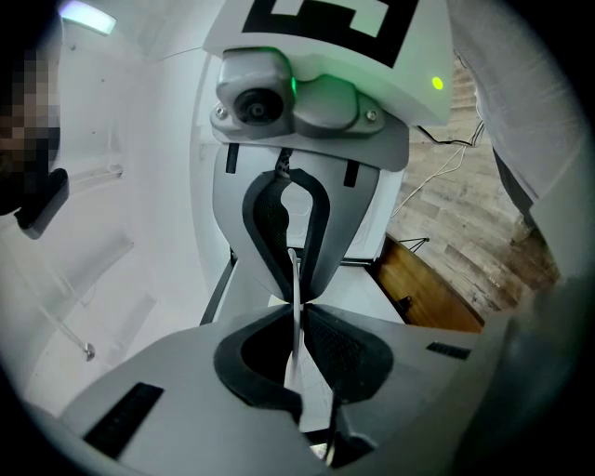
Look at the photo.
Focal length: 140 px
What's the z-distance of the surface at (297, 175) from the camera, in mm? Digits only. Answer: 86
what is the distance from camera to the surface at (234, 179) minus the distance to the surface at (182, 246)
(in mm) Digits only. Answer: -2020
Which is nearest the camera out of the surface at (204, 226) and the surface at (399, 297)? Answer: surface at (399, 297)
